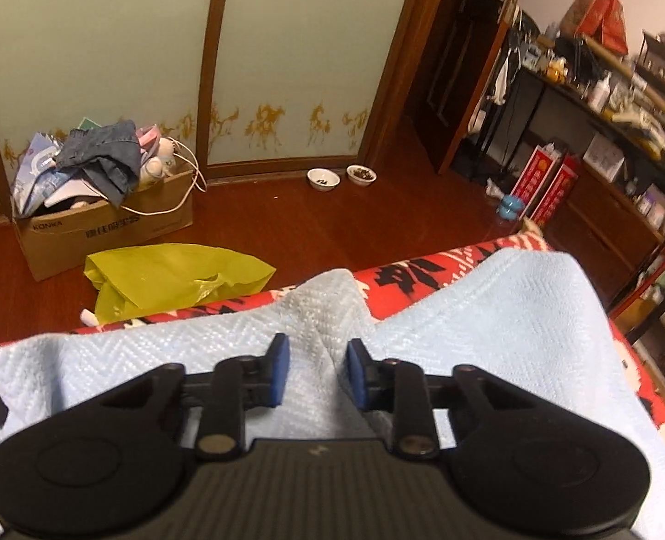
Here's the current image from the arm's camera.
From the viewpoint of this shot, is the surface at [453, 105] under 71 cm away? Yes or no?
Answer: no
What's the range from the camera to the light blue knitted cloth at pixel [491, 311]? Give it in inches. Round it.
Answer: 9 in
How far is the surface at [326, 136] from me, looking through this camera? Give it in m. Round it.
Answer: 1.26 m
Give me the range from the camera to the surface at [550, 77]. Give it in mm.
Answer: 1143 mm
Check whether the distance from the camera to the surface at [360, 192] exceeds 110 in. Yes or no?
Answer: no
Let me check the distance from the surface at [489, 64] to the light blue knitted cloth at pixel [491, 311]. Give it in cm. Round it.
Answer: 149 cm
